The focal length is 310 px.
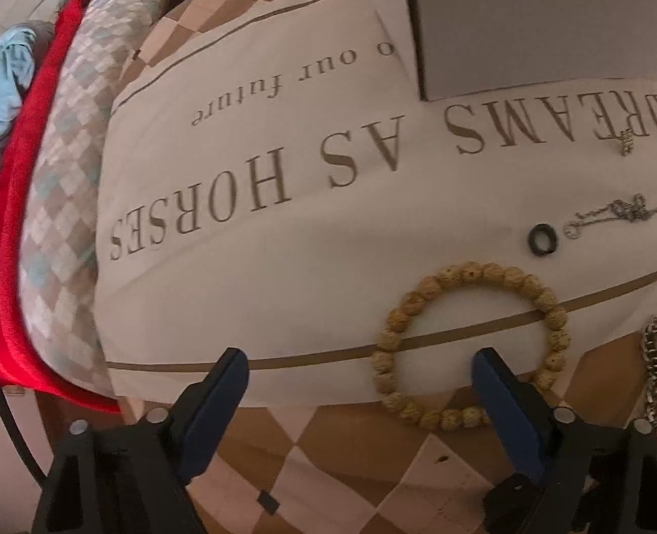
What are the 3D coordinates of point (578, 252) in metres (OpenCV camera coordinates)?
(0.105, -0.006, 0.101)

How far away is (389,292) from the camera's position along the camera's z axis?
0.408 ft

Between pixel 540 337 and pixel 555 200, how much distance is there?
5.9 centimetres

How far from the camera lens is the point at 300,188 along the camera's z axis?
5.60 inches

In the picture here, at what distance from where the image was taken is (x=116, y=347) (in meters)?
0.174

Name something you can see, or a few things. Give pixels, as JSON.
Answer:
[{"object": "round tan wooden-bead bracelet", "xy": [468, 345]}]

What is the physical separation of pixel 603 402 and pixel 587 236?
0.253ft

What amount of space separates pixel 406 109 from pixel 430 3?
62mm

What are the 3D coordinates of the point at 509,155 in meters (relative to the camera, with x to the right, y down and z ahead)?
(0.079, -0.050, 0.114)

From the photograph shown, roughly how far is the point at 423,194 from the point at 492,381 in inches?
3.11

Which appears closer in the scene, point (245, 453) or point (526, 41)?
point (526, 41)

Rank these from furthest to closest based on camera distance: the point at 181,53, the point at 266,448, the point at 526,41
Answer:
the point at 181,53 → the point at 266,448 → the point at 526,41

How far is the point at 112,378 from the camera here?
0.575 feet

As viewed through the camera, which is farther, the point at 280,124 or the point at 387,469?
the point at 280,124

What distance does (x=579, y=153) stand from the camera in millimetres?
103

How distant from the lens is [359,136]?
0.447 feet

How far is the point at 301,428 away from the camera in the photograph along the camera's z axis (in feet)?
0.424

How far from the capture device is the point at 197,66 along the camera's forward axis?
0.182 metres
